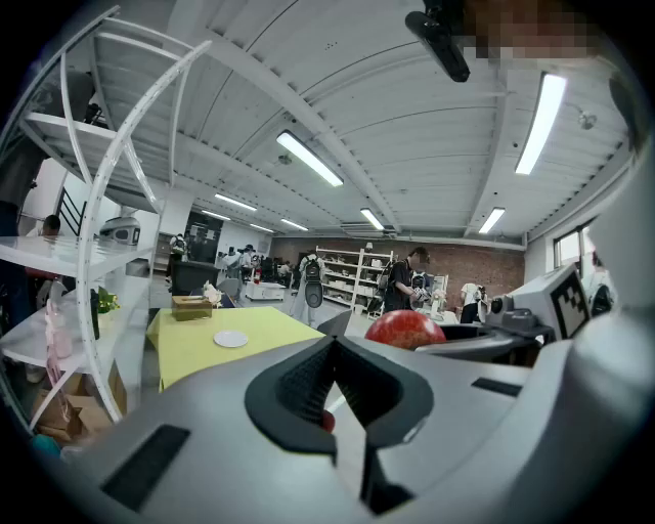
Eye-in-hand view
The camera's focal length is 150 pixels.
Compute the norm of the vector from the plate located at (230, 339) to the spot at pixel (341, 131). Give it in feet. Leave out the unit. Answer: 7.8
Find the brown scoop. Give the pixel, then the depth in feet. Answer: Not in this picture.
